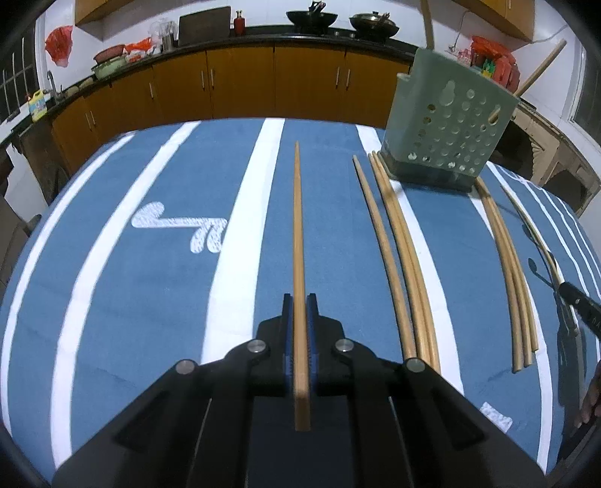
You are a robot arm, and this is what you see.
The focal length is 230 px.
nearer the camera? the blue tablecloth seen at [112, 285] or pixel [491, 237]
blue tablecloth seen at [112, 285]
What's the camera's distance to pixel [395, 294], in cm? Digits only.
14.0
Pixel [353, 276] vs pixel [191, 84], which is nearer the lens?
pixel [353, 276]
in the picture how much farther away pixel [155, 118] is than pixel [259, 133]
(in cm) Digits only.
87.8
